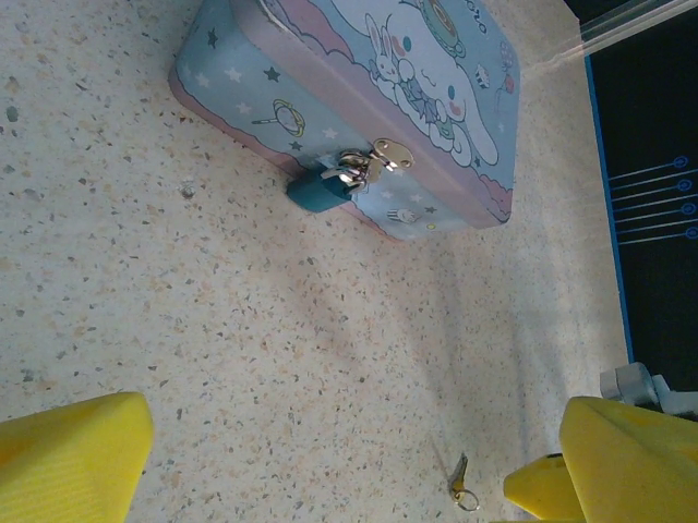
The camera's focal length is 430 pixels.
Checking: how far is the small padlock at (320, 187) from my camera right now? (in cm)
20.9 centimetres
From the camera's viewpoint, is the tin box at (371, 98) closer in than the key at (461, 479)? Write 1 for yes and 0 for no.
1
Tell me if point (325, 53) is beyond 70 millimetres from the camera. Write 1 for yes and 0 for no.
1
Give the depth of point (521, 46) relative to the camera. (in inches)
19.5 inches
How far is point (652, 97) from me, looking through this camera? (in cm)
67.2 centimetres
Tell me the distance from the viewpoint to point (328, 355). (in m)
0.227 metres
